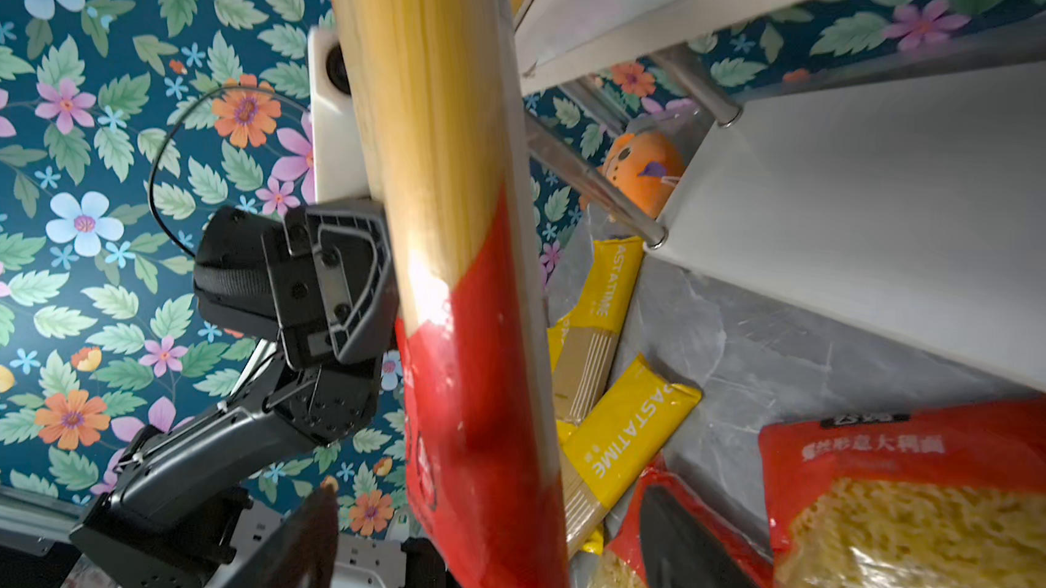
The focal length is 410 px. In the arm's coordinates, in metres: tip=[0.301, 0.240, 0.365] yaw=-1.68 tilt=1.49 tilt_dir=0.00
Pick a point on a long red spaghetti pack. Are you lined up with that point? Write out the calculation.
Long red spaghetti pack: pixel (442, 171)
Where the gripper would land if lowered vertically: (551, 536)
Offset right in the picture ≈ 0.046 m (measured parallel to the ground, though from here the point appears left of the landing spot)
Offset up in the picture ≈ 0.028 m
Picture right, in the arm's axes = (cos(yaw), sin(yaw)) = (cos(-1.68), sin(-1.68)) = (-0.109, -0.994)
Picture up, in the arm's axes = (-sin(yaw), cos(yaw)) = (0.994, -0.109)
Move = offset right * picture right + offset up * picture up = 0.046 * (-0.109, -0.994) + 0.028 * (0.994, -0.109) = (0.023, -0.049) m
Target = tip + move = (0.301, 0.240) + (0.023, -0.049) = (0.324, 0.191) m
Distance to move = sqrt(0.023^2 + (-0.049)^2) = 0.054 m
Lined up (within 0.02 m)? 0.054 >= 0.02, so no
